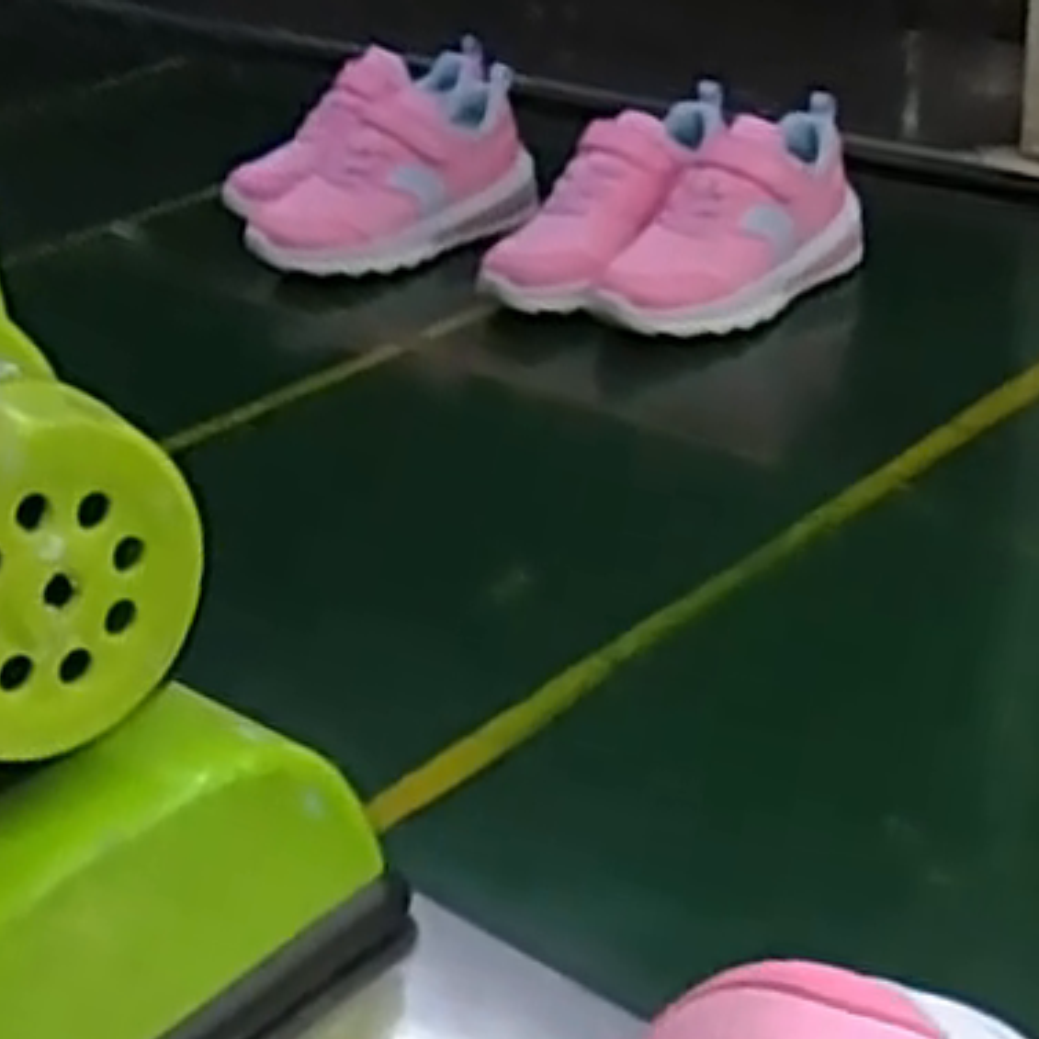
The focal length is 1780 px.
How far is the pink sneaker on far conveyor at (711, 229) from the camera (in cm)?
108.0
